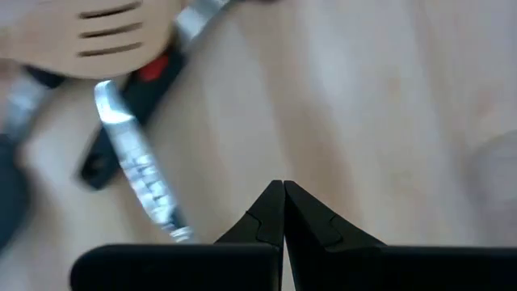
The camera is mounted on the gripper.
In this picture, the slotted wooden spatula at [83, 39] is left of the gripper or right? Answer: left
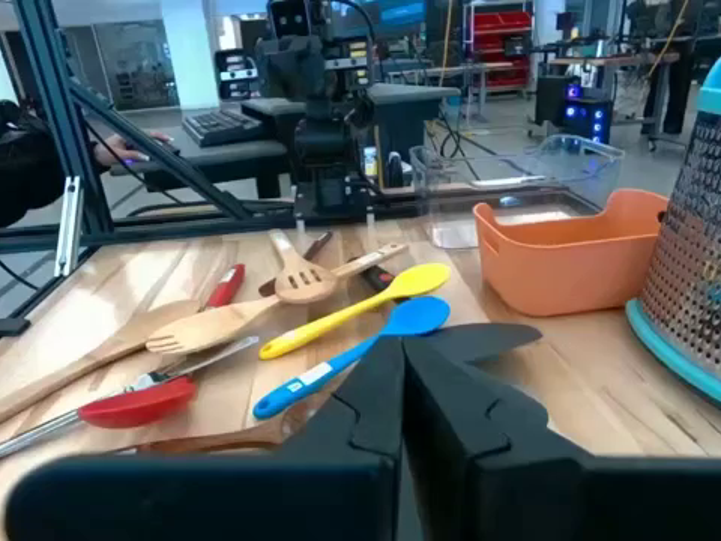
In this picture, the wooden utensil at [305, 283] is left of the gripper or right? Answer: left
